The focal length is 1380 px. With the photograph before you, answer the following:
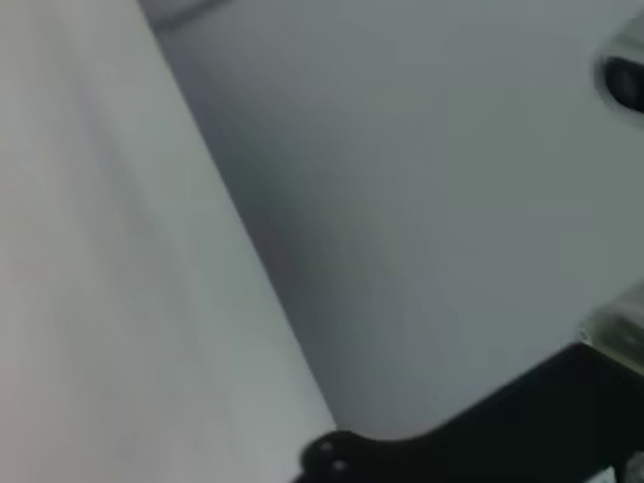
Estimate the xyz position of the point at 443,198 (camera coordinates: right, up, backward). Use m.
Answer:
(0.068, 0.024, -0.775)

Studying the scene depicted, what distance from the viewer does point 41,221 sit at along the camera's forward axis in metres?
0.573

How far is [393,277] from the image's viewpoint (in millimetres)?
789

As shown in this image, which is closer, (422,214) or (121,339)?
(121,339)

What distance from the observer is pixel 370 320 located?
796 mm

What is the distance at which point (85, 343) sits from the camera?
0.560 metres

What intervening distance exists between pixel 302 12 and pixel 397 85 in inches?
2.67

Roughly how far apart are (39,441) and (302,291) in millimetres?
315

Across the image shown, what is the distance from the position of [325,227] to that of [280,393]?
120mm

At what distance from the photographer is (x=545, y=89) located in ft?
2.461

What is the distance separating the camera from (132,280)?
62.2cm

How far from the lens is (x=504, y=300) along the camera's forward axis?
2.541 ft

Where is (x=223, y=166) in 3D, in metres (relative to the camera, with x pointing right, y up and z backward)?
(-0.057, 0.043, -0.802)

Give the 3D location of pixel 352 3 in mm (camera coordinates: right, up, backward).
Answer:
(17, 133, -771)

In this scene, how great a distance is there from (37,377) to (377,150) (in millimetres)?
312

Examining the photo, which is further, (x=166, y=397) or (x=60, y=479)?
(x=166, y=397)

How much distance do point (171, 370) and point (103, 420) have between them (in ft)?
0.243

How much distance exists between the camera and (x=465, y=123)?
30.11 inches

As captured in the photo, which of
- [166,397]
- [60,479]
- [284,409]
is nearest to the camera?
[60,479]

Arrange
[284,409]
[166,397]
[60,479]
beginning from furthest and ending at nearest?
[284,409] > [166,397] > [60,479]

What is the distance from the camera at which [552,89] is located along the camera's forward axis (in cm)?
74.9

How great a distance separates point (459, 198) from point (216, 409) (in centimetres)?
20.8
